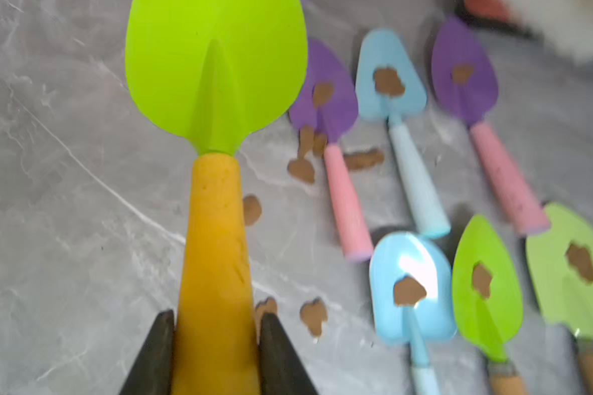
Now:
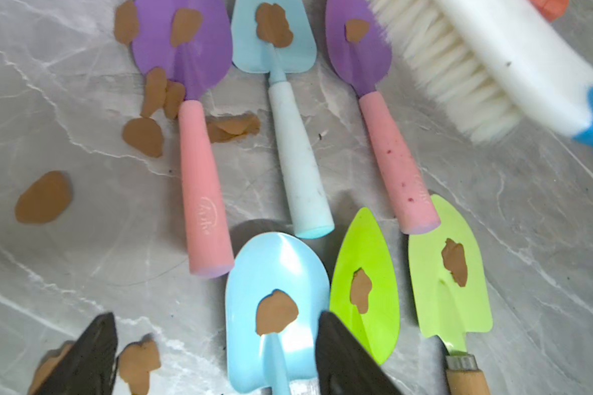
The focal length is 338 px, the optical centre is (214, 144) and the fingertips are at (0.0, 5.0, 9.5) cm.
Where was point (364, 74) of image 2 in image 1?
[472, 108]
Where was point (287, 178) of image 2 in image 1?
[409, 194]
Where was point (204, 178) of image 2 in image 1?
[346, 196]
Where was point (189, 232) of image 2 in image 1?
[340, 232]
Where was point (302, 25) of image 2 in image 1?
[411, 77]
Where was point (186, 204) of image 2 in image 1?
[336, 214]
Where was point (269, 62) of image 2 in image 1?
[387, 110]
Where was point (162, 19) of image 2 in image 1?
[305, 92]
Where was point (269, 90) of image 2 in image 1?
[389, 131]
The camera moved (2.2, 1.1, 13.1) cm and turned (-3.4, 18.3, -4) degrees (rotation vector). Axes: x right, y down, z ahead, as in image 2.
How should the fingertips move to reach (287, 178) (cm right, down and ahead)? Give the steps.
In image 1: (409, 194)
Lens distortion: small
Corrected for the turn = (409, 194) rotated by (3.4, -18.3, 4) degrees = (280, 177)
Disparity in x = 280 - 287 = -7 px, too small to triangulate
Depth ≈ 22.4 cm
Right of the camera ≈ 4.8 cm
Down from the camera ≈ 2.1 cm
From the fingertips = (right, down, depth) - fingertips = (4.8, 2.1, 22.4) - (0.0, 5.0, 9.5) = (4.8, -2.9, 12.9) cm
Between the fingers? no
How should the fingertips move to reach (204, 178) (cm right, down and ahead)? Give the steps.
In image 1: (346, 196)
Lens distortion: small, but non-square pixels can throw off triangulation
Depth ≈ 20.0 cm
Right of the camera = (x - centre x) · depth / focal length = (204 - 214) · 20.0 / 338 = -0.6 cm
Down from the camera = (y - centre y) · depth / focal length = (178 - 144) · 20.0 / 338 = 2.0 cm
From the fingertips = (right, down, depth) - fingertips = (-0.6, 2.0, 20.0) - (0.0, 5.0, 9.5) = (-0.6, -3.0, 10.5) cm
Between the fingers? no
